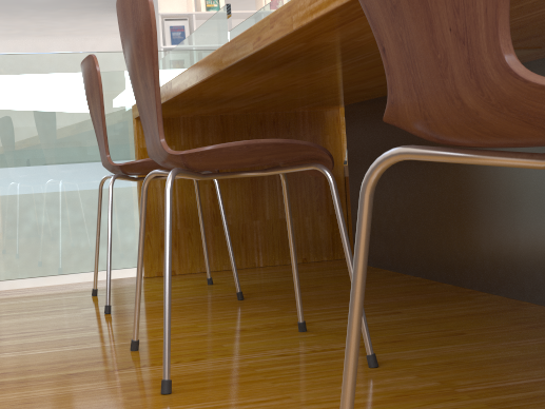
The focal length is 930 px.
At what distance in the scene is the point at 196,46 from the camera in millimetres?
5938

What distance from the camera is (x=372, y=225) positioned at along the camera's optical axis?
123 inches

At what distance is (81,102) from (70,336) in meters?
1.29

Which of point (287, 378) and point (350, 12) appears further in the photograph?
point (287, 378)

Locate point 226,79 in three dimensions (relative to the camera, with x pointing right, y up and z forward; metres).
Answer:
(-0.10, 0.28, 2.07)

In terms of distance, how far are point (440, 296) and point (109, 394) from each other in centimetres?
109

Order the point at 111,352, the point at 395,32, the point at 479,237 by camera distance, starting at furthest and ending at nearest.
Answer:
the point at 479,237
the point at 111,352
the point at 395,32

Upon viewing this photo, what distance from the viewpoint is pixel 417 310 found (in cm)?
220

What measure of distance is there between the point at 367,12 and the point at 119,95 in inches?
103

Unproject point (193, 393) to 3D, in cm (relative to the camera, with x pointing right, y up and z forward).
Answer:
(-13, -30, 152)

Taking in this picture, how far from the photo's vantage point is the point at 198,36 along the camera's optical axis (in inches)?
230

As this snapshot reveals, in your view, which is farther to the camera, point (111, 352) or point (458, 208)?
point (458, 208)

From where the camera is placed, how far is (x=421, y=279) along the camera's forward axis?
9.00ft

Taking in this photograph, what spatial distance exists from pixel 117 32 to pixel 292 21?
11.6 m

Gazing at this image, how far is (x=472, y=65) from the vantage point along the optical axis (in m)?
0.60

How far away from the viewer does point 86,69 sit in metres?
2.55

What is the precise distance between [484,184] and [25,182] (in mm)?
1594

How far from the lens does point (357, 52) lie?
1.71m

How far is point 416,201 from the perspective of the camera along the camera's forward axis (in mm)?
2768

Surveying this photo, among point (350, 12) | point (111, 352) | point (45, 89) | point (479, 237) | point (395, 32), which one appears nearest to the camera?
point (395, 32)

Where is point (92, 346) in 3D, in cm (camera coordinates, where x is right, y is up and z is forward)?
(-38, -30, 201)

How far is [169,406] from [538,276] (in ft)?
3.46
